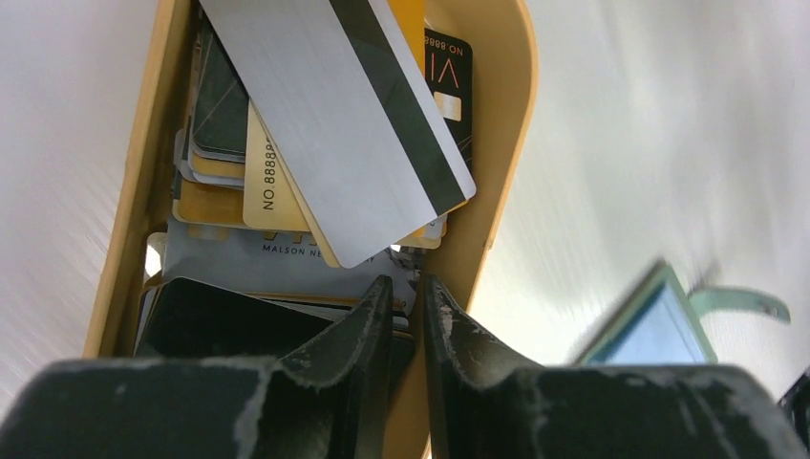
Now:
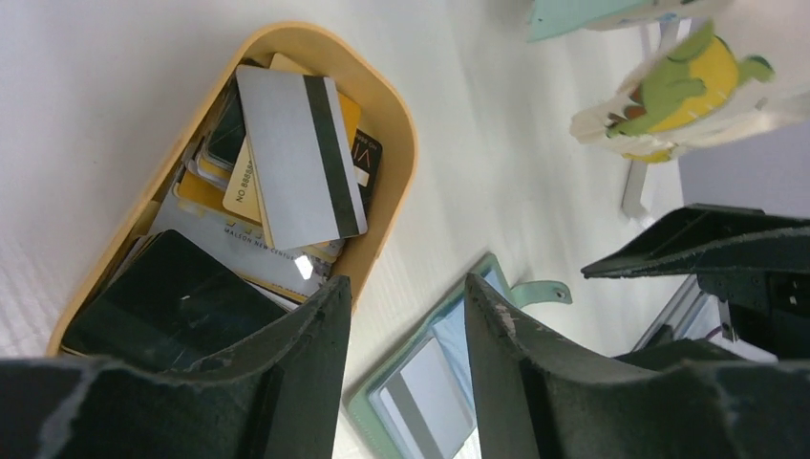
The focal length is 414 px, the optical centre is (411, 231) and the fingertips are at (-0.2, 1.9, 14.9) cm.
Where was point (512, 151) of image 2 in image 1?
[699, 98]
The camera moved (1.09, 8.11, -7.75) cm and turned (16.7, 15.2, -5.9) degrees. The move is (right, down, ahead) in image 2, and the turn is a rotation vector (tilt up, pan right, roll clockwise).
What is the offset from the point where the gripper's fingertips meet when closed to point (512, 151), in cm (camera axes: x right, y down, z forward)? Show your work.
Match in image 1: (699, 98)
Lens distortion: small
Without the rotation = (699, 98) rotated by (-16.7, -15.2, 5.9) degrees = (556, 252)
Disparity in y = 252 - 151 = 101 px
Pixels from centre = 252 - 231 = 21 px
Depth = (focal length * move down - pixels from centre * move ahead) / disparity = (414 * 8.11 - 21 * (-7.75)) / 101 = (3357.54 - (-162.75)) / 101 = 3520.29 / 101 = 34.9 cm
Right of the camera = (x - centre x) * depth / focal length = (512 - 411) * 34.9 / 414 = 8.5 cm
Down from the camera = (y - centre y) * depth / focal length = (151 - 231) * 34.9 / 414 = -6.7 cm
From the fingertips = (right, down, depth) - fingertips = (8.5, -6.7, 34.9) - (-0.2, 1.9, 14.9) = (8.7, -8.6, 20.0) cm
Between the fingers? no
